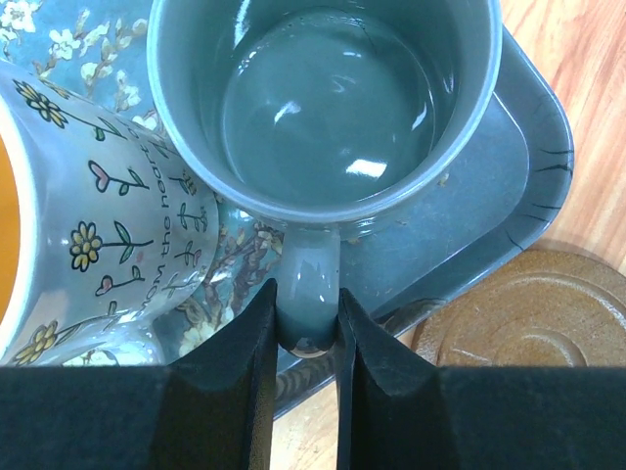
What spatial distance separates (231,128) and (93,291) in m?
0.08

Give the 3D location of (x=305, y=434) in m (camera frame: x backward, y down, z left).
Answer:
(-0.198, 0.094, 0.003)

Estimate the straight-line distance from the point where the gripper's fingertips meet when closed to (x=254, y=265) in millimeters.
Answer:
53

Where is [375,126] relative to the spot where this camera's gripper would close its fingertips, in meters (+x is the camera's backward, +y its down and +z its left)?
(-0.009, -0.060, -0.023)

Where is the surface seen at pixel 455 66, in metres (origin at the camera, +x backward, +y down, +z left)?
(-0.127, -0.051, -0.043)

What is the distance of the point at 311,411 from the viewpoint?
0.649ft

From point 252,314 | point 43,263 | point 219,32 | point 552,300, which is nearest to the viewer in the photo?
point 43,263

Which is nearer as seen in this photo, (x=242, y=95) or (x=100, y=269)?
(x=100, y=269)

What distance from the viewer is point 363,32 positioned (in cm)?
15.8

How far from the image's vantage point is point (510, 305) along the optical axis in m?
0.18

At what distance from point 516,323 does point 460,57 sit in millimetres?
117

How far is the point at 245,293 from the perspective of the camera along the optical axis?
195 mm

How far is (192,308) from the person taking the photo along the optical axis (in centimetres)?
19.7

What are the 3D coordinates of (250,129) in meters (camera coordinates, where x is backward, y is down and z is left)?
(-0.160, -0.040, 0.023)

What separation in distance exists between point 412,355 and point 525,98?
146 mm

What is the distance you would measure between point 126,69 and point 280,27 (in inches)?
3.31

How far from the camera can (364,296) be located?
19.1cm

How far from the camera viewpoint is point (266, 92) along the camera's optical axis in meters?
0.16

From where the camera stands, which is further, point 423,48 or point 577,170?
point 577,170

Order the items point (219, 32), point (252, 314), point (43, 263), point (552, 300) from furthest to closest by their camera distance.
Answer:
point (552, 300), point (219, 32), point (252, 314), point (43, 263)

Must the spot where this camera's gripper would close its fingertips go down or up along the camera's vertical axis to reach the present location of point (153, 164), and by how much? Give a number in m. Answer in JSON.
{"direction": "up", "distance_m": 0.042}

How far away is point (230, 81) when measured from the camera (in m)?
0.16

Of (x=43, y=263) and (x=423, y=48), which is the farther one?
(x=423, y=48)

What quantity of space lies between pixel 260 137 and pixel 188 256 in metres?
0.05

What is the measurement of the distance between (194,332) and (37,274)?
125 mm

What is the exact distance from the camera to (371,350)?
0.09 metres

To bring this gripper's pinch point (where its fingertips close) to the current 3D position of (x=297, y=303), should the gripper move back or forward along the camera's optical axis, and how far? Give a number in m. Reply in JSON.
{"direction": "back", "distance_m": 0.034}
